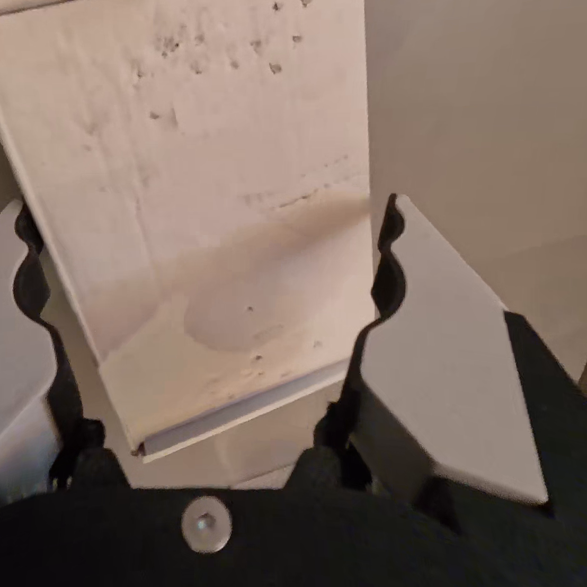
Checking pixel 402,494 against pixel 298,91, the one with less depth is pixel 402,494.
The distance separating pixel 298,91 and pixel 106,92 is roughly 5.4cm.
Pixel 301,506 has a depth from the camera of 5.7cm.
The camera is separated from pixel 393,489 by 7.8cm.
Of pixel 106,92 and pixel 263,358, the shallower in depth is pixel 106,92.
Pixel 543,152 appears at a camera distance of 26.9cm.
